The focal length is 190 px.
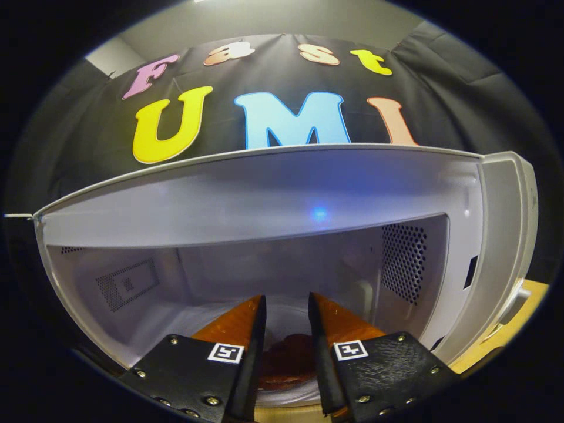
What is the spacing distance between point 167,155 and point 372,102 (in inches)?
27.36

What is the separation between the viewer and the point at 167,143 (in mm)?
471

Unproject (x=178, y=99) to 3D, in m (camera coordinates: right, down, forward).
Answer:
(-0.364, -0.453, 0.489)

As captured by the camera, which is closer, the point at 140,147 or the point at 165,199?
the point at 165,199

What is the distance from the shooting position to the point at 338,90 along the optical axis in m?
0.514

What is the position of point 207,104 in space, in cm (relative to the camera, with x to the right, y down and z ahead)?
(-23.8, -38.9, 48.8)

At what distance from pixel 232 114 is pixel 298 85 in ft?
0.817

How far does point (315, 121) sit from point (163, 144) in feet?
1.508

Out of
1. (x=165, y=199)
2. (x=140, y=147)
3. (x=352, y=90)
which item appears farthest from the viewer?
(x=352, y=90)

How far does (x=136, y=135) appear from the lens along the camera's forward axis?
46.8 cm

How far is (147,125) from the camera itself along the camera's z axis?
0.474 m

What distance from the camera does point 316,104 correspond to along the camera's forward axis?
1.640 ft

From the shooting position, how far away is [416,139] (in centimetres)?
51.0

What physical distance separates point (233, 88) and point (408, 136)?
616 millimetres

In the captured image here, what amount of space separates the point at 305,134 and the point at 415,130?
0.427 m

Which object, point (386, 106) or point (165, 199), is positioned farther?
point (386, 106)

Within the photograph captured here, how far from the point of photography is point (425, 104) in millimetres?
508

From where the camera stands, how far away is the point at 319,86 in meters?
0.512

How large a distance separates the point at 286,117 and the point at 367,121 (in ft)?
0.844

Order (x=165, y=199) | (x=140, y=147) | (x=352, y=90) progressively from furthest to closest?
(x=352, y=90) → (x=140, y=147) → (x=165, y=199)

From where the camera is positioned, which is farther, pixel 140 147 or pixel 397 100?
pixel 397 100

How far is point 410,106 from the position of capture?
525 mm

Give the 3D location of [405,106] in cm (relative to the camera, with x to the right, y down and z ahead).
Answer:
(47.3, -47.9, 52.7)
